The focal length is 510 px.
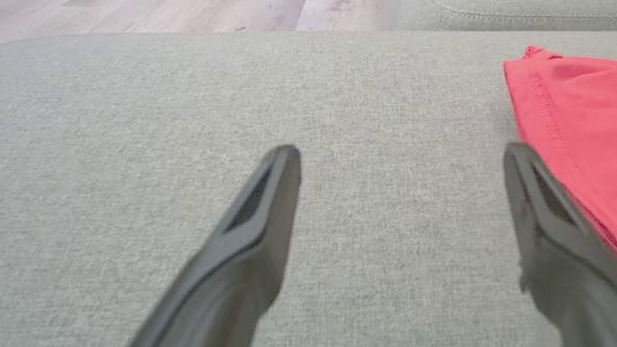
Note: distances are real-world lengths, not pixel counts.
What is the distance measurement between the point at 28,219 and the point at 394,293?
167mm

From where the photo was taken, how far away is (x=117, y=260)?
0.226 m

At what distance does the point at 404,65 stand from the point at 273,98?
98mm

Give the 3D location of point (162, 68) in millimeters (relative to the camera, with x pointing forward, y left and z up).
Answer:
(378, 101, 75)

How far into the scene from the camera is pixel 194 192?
254 mm

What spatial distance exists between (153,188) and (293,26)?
4.063ft

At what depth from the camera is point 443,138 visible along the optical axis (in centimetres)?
26.8

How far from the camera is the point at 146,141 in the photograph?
0.293 metres

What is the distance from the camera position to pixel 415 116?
28.8 centimetres

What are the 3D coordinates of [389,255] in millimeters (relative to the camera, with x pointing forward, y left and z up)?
(212, -33, -33)

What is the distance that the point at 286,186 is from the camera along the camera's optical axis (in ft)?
0.311

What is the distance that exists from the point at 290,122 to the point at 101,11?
57.86 inches

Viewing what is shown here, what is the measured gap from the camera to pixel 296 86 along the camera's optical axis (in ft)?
1.084

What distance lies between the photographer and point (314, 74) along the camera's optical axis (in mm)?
346

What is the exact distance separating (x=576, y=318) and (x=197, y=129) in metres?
0.254

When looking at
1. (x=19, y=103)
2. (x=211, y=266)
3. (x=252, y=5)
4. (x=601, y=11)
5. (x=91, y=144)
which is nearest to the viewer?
(x=211, y=266)

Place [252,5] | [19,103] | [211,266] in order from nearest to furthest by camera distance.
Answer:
1. [211,266]
2. [19,103]
3. [252,5]

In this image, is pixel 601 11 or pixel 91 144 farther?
pixel 601 11

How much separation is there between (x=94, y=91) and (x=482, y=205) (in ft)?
0.846

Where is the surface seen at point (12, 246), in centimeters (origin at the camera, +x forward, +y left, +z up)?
(23.9, 12.2, -3.0)

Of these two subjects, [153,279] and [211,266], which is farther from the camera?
[153,279]

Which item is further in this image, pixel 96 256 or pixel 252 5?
pixel 252 5

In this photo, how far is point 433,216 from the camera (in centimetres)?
22.6
